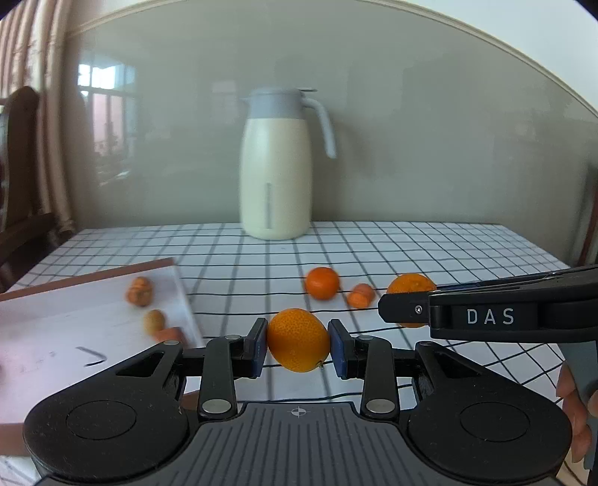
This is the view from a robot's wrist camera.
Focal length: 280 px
Question: What's the distance from my viewpoint to the white tray at (75, 318) (centimeters)?
Answer: 25.4 cm

Question: Does the yellow-orange fruit at (298, 339) lie beyond 9.3 cm of the camera? Write 1 for yes and 0 for no.
Answer: 1

Question: How far does the camera sit from the surface at (284, 233) (centimeters)?
Answer: 48.9 cm

Question: Of the surface at (482, 305) and the surface at (172, 165), which is a longer way from the camera?
Answer: the surface at (172, 165)

Question: Determine whether the surface at (217, 175) or the surface at (172, 270) is closer to the camera.
Answer: the surface at (172, 270)

